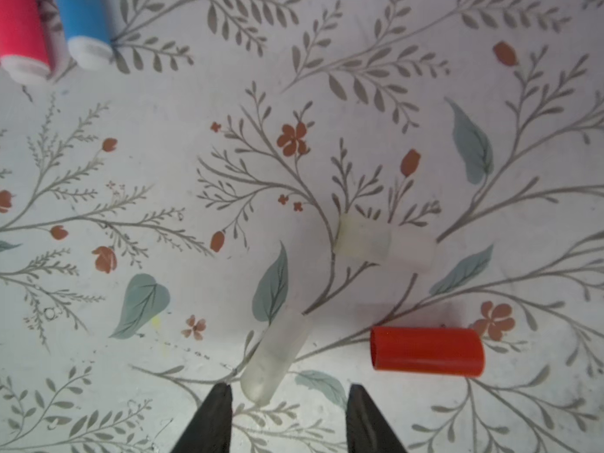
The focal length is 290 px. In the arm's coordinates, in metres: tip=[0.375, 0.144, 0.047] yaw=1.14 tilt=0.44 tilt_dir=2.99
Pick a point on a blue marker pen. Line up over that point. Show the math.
Blue marker pen: pixel (85, 22)
Going straight down, the gripper lands at: (295, 356)
Gap right in the image ≈ -0.079 m
Gap up in the image ≈ 0.127 m
Image right, in the arm's axes = (cos(yaw), sin(yaw)) = (cos(1.14), sin(1.14)) = (0.418, 0.909)
Image up, in the arm's axes = (-sin(yaw), cos(yaw)) = (-0.909, 0.418)
Move = gap right · image right + gap up · image up = -0.079 · (0.418, 0.909) + 0.127 · (-0.909, 0.418) = (-0.148, -0.019) m
New position = tip + move = (0.375, 0.144) + (-0.148, -0.019) = (0.227, 0.125) m
Distance to move = √((-0.148)² + (-0.019)²) = 0.149 m
Lined up to begin with (within 0.02 m)? 0.149 ≥ 0.02, so no
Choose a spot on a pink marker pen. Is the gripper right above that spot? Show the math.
Pink marker pen: pixel (18, 26)
Going straight down, the gripper lands at: (295, 356)
Gap right in the image ≈ -0.108 m
Gap up in the image ≈ 0.127 m
Image right, in the arm's axes = (cos(yaw), sin(yaw)) = (cos(1.14), sin(1.14)) = (0.418, 0.909)
Image up, in the arm's axes = (-sin(yaw), cos(yaw)) = (-0.909, 0.418)
Move = gap right · image right + gap up · image up = -0.108 · (0.418, 0.909) + 0.127 · (-0.909, 0.418) = (-0.161, -0.045) m
New position = tip + move = (0.375, 0.144) + (-0.161, -0.045) = (0.214, 0.099) m
Distance to move = √((-0.161)² + (-0.045)²) = 0.167 m
Lined up (within 0.02 m)? 0.167 ≥ 0.02, so no
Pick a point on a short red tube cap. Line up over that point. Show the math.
Short red tube cap: pixel (428, 351)
Going straight down, the gripper lands at: (295, 356)
Gap right in the image ≈ 0.050 m
Gap up in the image ≈ 0.010 m
Image right, in the arm's axes = (cos(yaw), sin(yaw)) = (cos(1.14), sin(1.14)) = (0.418, 0.909)
Image up, in the arm's axes = (-sin(yaw), cos(yaw)) = (-0.909, 0.418)
Move = gap right · image right + gap up · image up = 0.050 · (0.418, 0.909) + 0.010 · (-0.909, 0.418) = (0.012, 0.050) m
New position = tip + move = (0.375, 0.144) + (0.012, 0.050) = (0.387, 0.194) m
Distance to move = √(0.012² + 0.050²) = 0.051 m
Lined up to begin with (within 0.02 m)? 0.051 ≥ 0.02, so no
